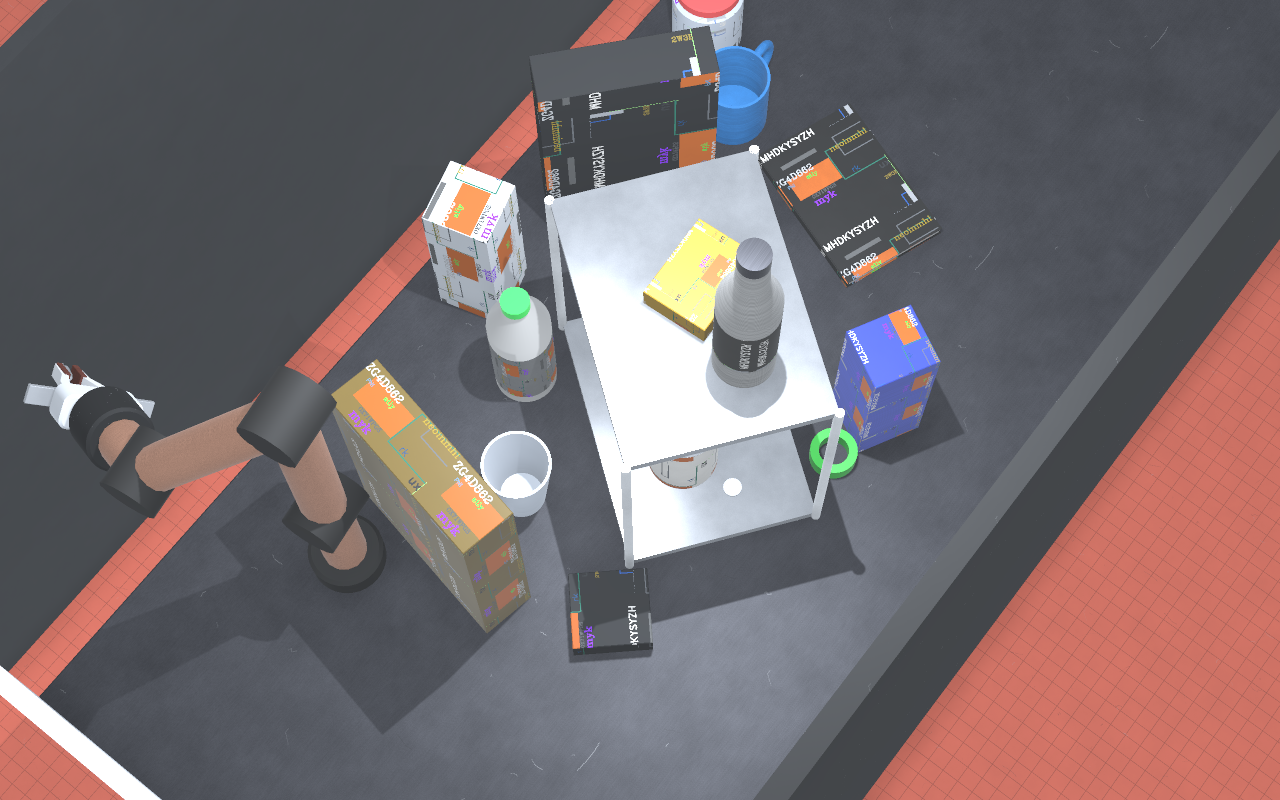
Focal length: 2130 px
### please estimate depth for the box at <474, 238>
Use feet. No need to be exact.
7

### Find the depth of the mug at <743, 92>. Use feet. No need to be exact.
8

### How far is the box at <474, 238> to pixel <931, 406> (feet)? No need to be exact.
2

